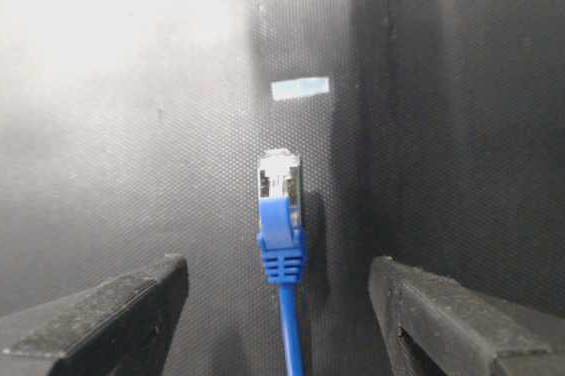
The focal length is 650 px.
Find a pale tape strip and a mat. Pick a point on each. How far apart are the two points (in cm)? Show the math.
Pale tape strip: at (301, 89), depth ≈ 19.6 cm
Mat: at (107, 200), depth ≈ 19.9 cm
Gap in the image plane ≈ 6.8 cm
Depth gap = 19.9 - 19.6 = 0.3 cm
Straight-line distance = sqrt(gap in the image plane^2 + depth gap^2) = sqrt(6.8^2 + 0.3^2) = 6.8 cm
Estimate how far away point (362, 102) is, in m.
0.193
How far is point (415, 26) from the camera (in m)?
0.195
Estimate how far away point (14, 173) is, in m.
0.206
